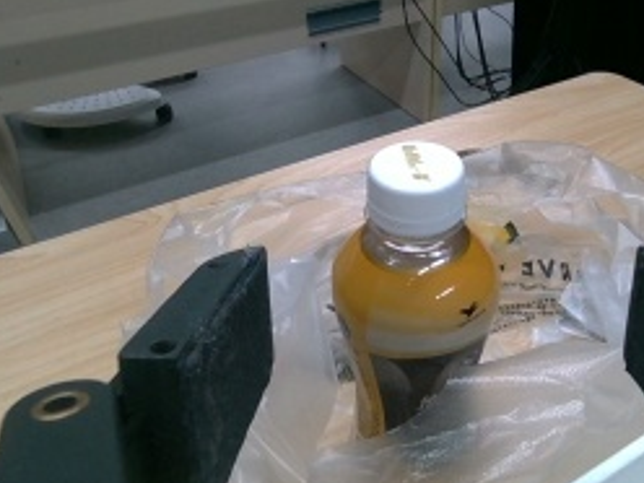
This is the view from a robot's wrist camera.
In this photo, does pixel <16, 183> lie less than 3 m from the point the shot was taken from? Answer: yes
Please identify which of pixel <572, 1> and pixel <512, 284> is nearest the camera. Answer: pixel <512, 284>
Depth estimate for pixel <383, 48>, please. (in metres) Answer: 1.84 m
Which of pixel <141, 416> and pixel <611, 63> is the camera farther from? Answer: pixel <611, 63>
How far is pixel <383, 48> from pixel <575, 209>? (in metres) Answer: 1.64 m
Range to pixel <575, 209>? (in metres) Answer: 0.32 m
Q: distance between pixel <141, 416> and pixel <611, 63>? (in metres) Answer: 1.70 m
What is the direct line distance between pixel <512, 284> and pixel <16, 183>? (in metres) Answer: 1.54 m
